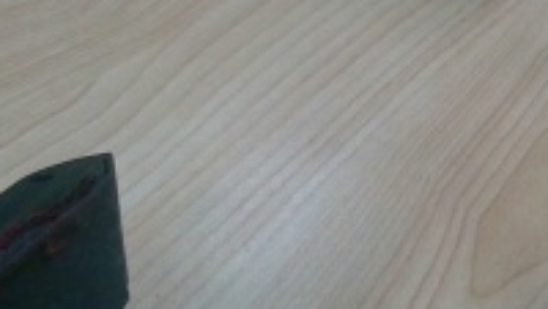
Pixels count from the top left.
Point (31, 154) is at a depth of 17 centimeters.
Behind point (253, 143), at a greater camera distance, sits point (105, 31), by 4 centimeters.
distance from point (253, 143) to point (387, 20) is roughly 8 centimeters
